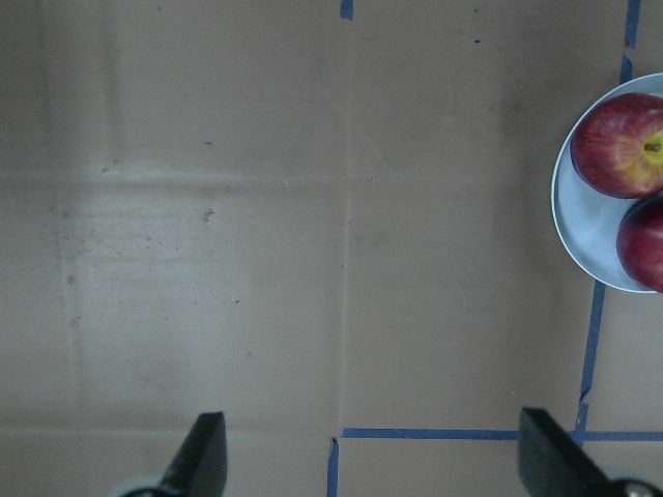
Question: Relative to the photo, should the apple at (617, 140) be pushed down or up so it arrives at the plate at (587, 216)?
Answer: Down.

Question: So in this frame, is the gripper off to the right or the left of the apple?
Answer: Left.

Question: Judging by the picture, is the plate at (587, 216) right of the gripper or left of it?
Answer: Right.

